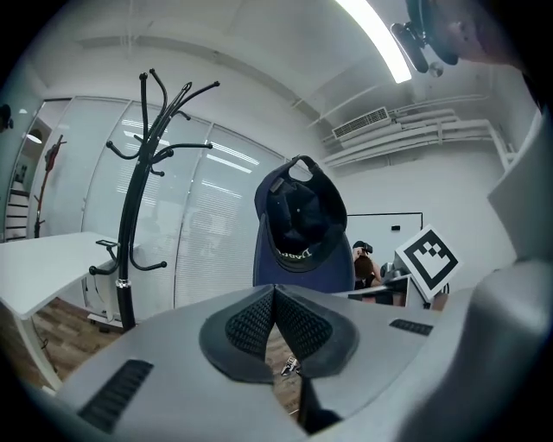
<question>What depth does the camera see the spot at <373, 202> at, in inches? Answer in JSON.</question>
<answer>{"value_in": 69.6}</answer>
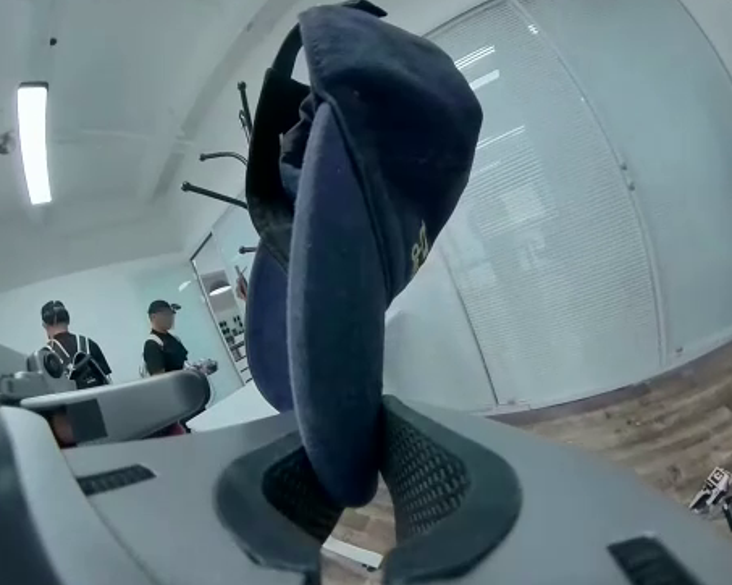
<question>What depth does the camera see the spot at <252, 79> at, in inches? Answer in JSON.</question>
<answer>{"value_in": 64.0}</answer>
